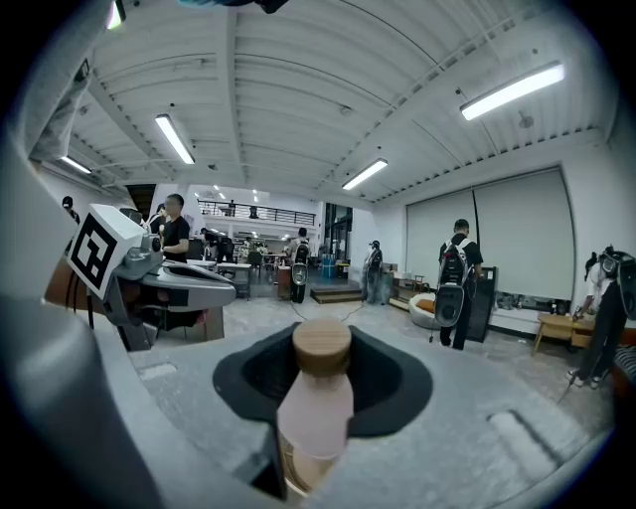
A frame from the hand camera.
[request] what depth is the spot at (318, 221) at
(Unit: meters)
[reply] The depth is 6.4m.
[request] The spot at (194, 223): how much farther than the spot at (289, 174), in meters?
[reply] My estimate is 1.5m.
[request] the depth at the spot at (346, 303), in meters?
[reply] 3.5m.
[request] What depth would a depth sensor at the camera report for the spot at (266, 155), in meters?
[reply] That's 2.6m.
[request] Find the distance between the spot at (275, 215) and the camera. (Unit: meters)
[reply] Estimated at 6.0m.
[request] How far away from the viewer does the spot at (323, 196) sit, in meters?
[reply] That's 4.2m.
